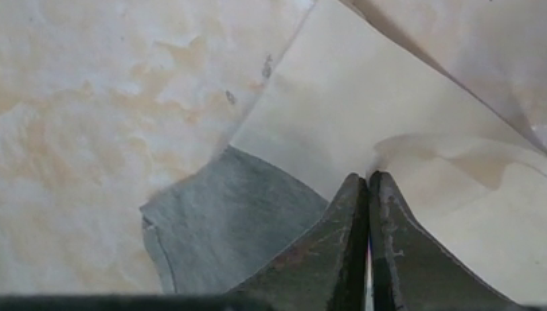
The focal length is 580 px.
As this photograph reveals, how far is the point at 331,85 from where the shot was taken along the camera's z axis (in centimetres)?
21.2

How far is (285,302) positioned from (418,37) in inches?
5.14

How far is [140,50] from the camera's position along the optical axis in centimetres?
26.3

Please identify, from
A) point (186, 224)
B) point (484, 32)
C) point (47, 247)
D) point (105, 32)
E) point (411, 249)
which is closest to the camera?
point (411, 249)

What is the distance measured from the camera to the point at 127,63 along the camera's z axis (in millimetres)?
271

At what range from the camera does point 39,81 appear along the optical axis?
0.32m

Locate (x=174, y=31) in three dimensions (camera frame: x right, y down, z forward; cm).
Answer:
(-4.0, -5.1, 24.6)

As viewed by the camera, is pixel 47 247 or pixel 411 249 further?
pixel 47 247

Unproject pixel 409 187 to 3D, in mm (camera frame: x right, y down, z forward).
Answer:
(50, 12, 211)

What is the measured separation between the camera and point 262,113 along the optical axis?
237 mm

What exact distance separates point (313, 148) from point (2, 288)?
0.31 m

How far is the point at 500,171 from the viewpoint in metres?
0.19

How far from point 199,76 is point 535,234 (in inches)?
5.75

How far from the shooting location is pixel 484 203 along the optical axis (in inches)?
7.70

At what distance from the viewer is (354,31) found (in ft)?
0.64

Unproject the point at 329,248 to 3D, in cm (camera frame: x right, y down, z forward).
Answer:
(0.9, 1.5, 9.5)

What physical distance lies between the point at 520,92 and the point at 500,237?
0.183 ft

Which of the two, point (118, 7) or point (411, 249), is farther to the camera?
point (118, 7)

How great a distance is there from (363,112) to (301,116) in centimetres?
2.8

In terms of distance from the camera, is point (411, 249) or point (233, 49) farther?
point (233, 49)

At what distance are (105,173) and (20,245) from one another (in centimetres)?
12.1

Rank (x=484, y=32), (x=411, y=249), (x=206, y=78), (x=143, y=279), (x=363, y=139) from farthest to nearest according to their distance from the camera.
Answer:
(x=143, y=279)
(x=206, y=78)
(x=363, y=139)
(x=484, y=32)
(x=411, y=249)

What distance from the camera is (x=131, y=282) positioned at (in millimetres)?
350
